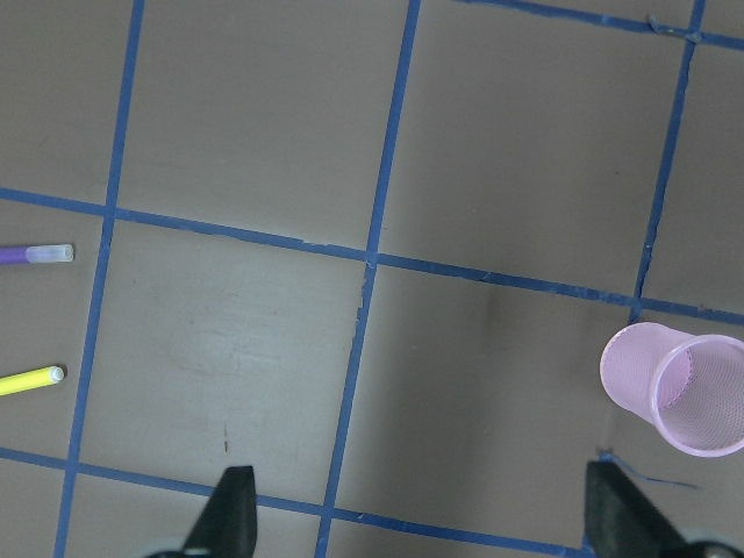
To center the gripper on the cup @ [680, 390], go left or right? right
